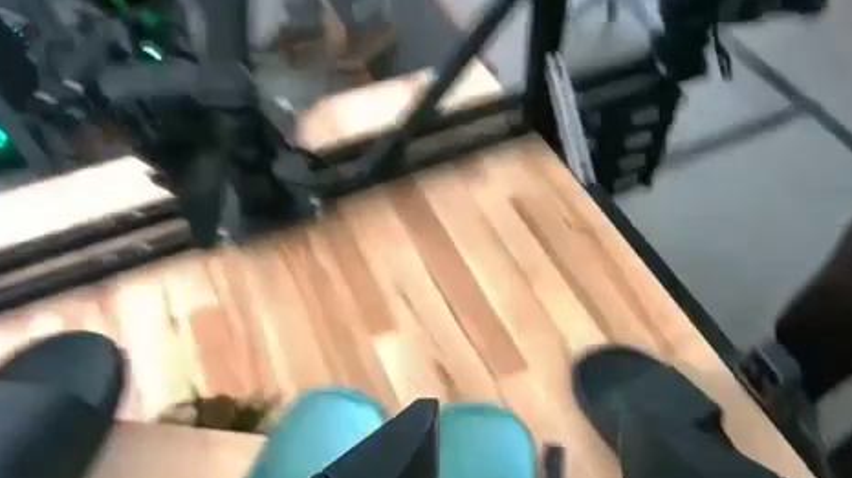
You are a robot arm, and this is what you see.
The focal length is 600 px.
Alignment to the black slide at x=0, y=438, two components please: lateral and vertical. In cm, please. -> 29.5 cm to the left, then 12.2 cm down
